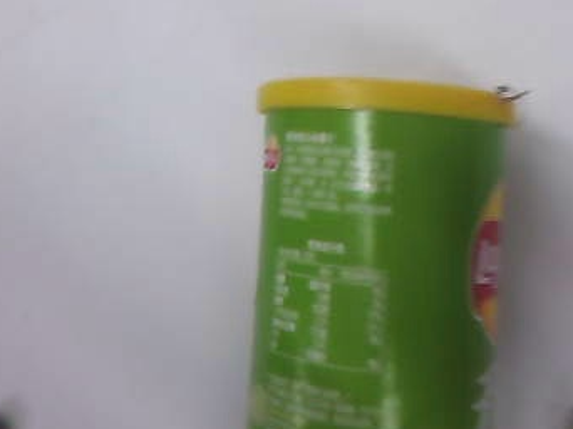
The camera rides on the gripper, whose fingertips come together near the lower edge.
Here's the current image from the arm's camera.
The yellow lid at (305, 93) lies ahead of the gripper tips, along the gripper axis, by 10.7 cm.
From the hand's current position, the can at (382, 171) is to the right.
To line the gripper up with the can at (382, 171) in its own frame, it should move 1.6 cm to the right and 2.2 cm down.
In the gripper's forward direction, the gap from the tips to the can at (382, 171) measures 8.8 cm.
